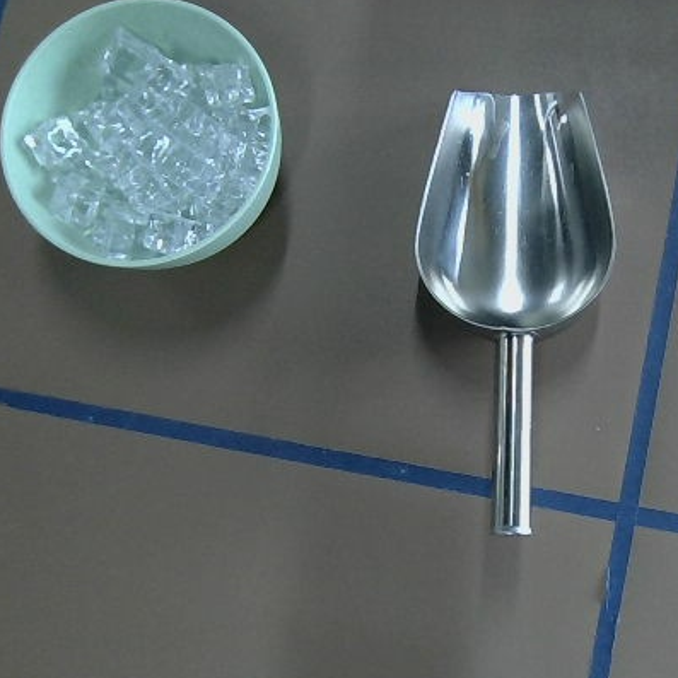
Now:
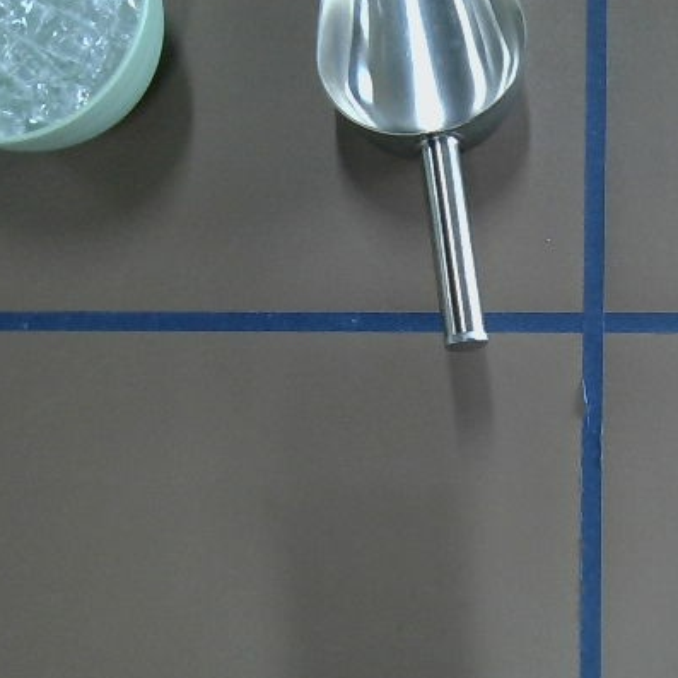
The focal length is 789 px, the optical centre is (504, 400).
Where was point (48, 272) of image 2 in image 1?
[122, 372]
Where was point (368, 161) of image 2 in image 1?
[443, 323]
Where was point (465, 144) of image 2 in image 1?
[539, 338]
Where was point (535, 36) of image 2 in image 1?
[619, 243]
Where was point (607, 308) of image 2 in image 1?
[641, 502]
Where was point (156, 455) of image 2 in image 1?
[192, 565]
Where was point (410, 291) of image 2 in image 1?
[461, 453]
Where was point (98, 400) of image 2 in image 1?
[146, 502]
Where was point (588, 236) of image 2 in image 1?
[635, 431]
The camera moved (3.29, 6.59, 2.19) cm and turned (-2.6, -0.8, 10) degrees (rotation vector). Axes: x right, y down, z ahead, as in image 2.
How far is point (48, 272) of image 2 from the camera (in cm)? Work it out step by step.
Match in image 1: (122, 372)
Lens distortion: small
Without the rotation = (122, 372) rotated by (2.6, 0.8, -10) degrees = (133, 402)
Parallax in y = 402 - 272 = 130 px
Pixels from centre = 402 - 400 = 2 px
Depth = (focal length × move down - pixels from centre × move ahead) / parallax = (789 × 6.59 - 2 × 2.19) / 130 = (5199.51 - 4.38) / 130 = 5195.13 / 130 = 40.0 cm
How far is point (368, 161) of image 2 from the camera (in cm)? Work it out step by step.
Match in image 1: (443, 323)
Lens distortion: small
Without the rotation = (443, 323) rotated by (2.6, 0.8, -10) degrees = (438, 298)
Parallax in y = 298 - 161 = 137 px
Pixels from centre = 298 - 400 = -102 px
Depth = (focal length × move down - pixels from centre × move ahead) / parallax = (789 × 6.59 - (-102) × 2.19) / 137 = (5199.51 - (-223.38)) / 137 = 5422.89 / 137 = 39.6 cm
